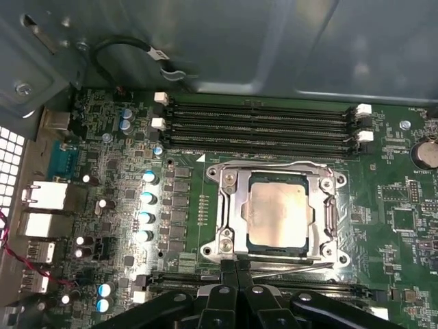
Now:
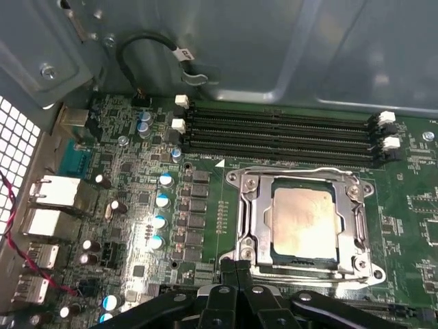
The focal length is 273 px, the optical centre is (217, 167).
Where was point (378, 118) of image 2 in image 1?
[355, 110]
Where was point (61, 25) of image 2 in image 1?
[29, 43]
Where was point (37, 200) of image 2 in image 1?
[30, 205]
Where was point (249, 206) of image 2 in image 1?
[227, 200]
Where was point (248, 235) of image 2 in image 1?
[227, 227]
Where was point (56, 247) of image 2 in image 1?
[52, 244]
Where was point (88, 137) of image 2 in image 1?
[73, 136]
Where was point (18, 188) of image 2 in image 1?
[10, 196]
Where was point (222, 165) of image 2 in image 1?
[203, 160]
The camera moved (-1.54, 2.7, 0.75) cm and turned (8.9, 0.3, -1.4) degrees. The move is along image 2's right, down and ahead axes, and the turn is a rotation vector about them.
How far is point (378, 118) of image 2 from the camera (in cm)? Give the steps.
Match in image 1: (355, 110)
Lens distortion: small
With the camera's turn undone = (355, 110) rotated by (-8.9, -0.3, 1.4) degrees = (351, 157)
Disparity in y = 157 - 118 = 39 px
Pixels from centre = 157 - 167 = -10 px
Depth = (focal length · move down - pixels from centre · move ahead) / disparity = (273 · 2.7 - (-10) · 0.75) / 39 = (737.1 - (-7.5)) / 39 = 744.6 / 39 = 19.1 cm
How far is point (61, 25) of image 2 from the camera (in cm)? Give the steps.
Match in image 1: (29, 43)
Lens distortion: small
With the camera's turn undone = (29, 43) rotated by (-8.9, -0.3, 1.4) degrees = (40, 87)
Disparity in y = 87 - 25 = 62 px
Pixels from centre = 87 - 167 = -80 px
Depth = (focal length · move down - pixels from centre · move ahead) / disparity = (273 · 2.7 - (-80) · 0.75) / 62 = (737.1 - (-60)) / 62 = 797.1 / 62 = 12.9 cm
